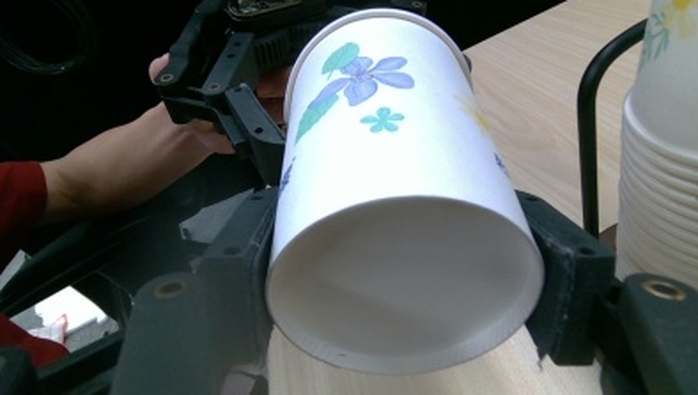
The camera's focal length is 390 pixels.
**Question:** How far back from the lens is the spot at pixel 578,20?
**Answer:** 42.6 cm.

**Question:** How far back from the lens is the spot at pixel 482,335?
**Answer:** 7.2 cm.

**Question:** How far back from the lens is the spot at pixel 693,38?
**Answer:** 9.8 cm.

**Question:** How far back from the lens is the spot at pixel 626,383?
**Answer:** 6.0 cm.

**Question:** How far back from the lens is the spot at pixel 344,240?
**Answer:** 5.8 cm.

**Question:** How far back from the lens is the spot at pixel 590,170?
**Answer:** 16.0 cm.

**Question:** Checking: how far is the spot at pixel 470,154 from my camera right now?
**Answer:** 6.3 cm.

